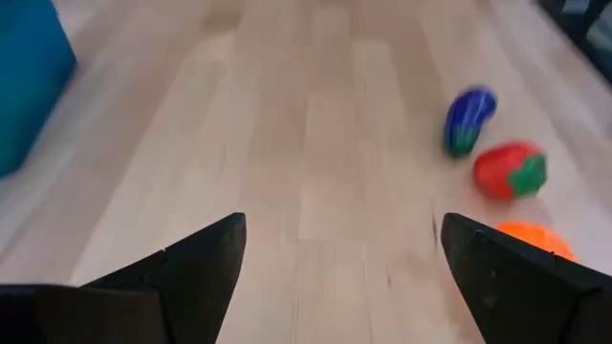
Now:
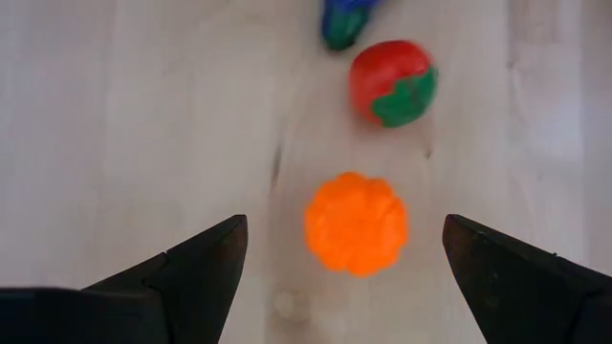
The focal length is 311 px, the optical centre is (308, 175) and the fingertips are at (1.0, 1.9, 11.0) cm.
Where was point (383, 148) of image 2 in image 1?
[512, 219]
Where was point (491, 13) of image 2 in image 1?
[549, 141]
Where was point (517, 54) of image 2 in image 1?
[580, 163]
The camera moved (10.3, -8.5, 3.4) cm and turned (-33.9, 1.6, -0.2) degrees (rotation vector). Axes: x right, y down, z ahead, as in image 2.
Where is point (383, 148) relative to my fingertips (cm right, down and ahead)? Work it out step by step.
Match in image 1: (512, 219)
Lens distortion: small
Without the rotation = (512, 219) rotated by (33.9, -1.6, 0.2) degrees = (519, 26)
Disparity in x = 519 − 383 = 136 px
Pixels from centre = 519 − 308 = 211 px
Depth = (focal length × move right − pixels from centre × move ahead) ÷ disparity = (311 × 10.3 − 211 × 3.4) ÷ 136 = (3203.3 − 717.4) ÷ 136 = 2485.9 ÷ 136 = 18.3 cm
Right of the camera = (x − centre x) × depth ÷ focal length = (383 − 308) × 18.3 ÷ 311 = 4.4 cm
Down from the camera = (y − centre y) × depth ÷ focal length = (148 − 175) × 18.3 ÷ 311 = -1.6 cm
From the fingertips = (right, down, depth) − fingertips = (4.4, -1.6, 18.3) − (1.0, 1.9, 11.0) = (3.4, -3.5, 7.3) cm
Would the fingertips close on that exact spot? no
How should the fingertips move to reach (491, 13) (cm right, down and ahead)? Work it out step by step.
Match in image 1: (549, 141)
Lens distortion: small
Without the rotation = (549, 141) rotated by (33.9, -1.6, 0.2) degrees = (604, -82)
Disparity in x = 604 − 491 = 113 px
Pixels from centre = 604 − 308 = 296 px
Depth = (focal length × move right − pixels from centre × move ahead) ÷ disparity = (311 × 10.3 − 296 × 3.4) ÷ 113 = (3203.3 − 1006.4) ÷ 113 = 2196.9 ÷ 113 = 19.4 cm
Right of the camera = (x − centre x) × depth ÷ focal length = (491 − 308) × 19.4 ÷ 311 = 11.4 cm
Down from the camera = (y − centre y) × depth ÷ focal length = (13 − 175) × 19.4 ÷ 311 = -10.1 cm
From the fingertips = (right, down, depth) − fingertips = (11.4, -10.1, 19.4) − (1.0, 1.9, 11.0) = (10.4, -12.0, 8.4) cm
Would the fingertips close on that exact spot? no
